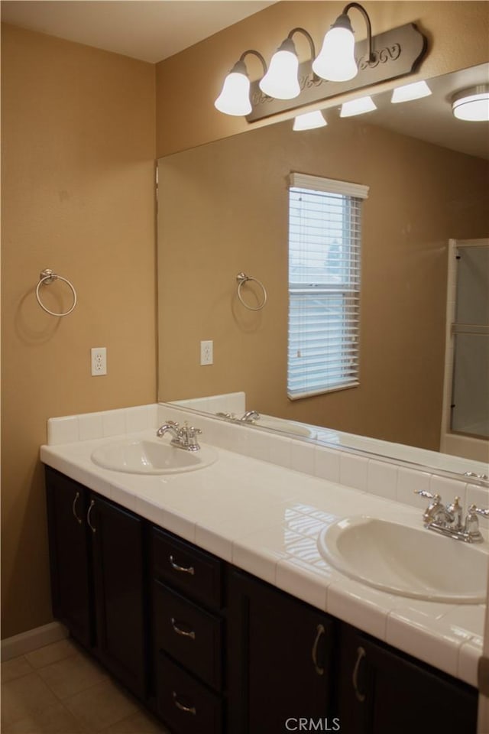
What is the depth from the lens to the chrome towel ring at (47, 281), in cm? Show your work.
Edges: (51, 270), (51, 316)
True span across the line of sight ≈ 18.7 cm
Span in pixels = 316 - 270 = 46 px
Focal length ≈ 610 px
Distance = focal length · true span / span in pixels = 610 · 18.7 / 46 = 248.0 cm
